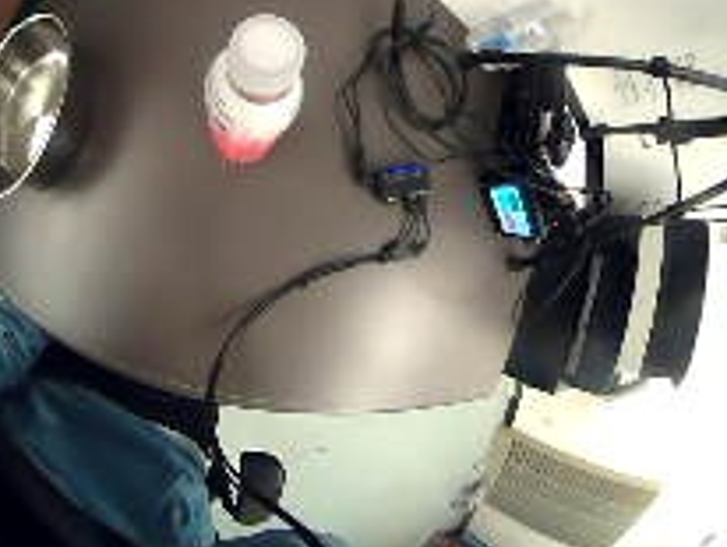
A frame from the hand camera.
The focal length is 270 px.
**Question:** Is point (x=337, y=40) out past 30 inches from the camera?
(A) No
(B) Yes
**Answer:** A

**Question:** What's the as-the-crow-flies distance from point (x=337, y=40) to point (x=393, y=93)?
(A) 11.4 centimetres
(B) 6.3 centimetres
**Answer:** A

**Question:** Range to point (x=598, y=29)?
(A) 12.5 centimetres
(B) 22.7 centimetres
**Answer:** B

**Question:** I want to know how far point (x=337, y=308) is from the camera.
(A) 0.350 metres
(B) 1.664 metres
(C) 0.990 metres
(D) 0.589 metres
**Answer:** A

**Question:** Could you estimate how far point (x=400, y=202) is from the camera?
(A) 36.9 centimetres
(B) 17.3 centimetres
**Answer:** A

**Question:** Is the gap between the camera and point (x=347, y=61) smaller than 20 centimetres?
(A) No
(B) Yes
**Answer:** A

